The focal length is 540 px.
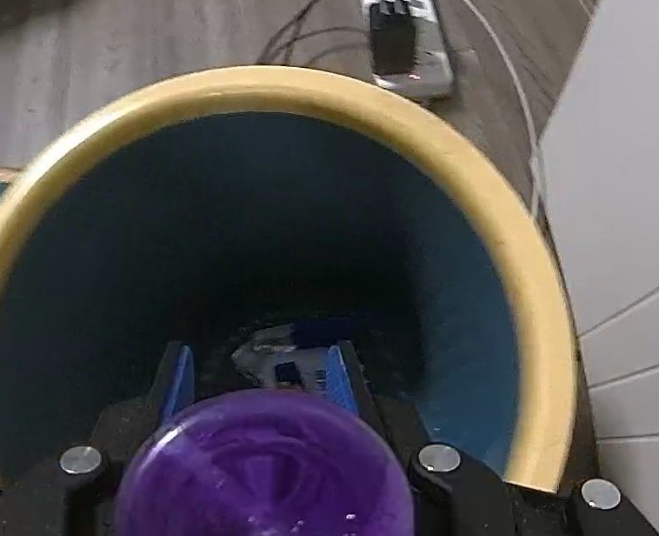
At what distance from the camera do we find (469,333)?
256 millimetres

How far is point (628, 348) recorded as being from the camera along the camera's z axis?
33.6 centimetres

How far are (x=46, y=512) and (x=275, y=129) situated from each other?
200 millimetres

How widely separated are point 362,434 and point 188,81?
0.644 ft

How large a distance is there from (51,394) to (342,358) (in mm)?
201

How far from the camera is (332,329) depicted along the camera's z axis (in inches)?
15.56

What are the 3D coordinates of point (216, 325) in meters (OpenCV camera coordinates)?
(-0.081, 0.042, 0.380)

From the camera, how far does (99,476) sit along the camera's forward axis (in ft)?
0.241

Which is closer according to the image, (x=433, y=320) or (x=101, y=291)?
(x=101, y=291)

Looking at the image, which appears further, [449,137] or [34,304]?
[34,304]

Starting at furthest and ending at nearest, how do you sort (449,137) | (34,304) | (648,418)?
(648,418)
(34,304)
(449,137)

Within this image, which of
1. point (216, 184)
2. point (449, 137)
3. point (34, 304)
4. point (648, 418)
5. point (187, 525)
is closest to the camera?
point (187, 525)

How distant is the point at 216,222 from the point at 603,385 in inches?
12.66

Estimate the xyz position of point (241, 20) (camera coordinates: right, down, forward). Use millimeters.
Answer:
(-99, -291, 577)

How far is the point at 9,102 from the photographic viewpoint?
0.577m

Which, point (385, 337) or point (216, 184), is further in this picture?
point (385, 337)

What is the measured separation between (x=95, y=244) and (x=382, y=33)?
1.075ft

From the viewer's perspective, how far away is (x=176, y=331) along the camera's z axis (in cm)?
36.1

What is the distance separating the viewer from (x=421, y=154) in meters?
0.209

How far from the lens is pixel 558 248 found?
443mm

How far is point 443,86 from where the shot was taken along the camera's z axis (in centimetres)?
50.1

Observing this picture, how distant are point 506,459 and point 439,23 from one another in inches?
20.01

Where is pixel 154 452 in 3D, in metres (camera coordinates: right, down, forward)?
(-0.024, 0.026, 0.068)
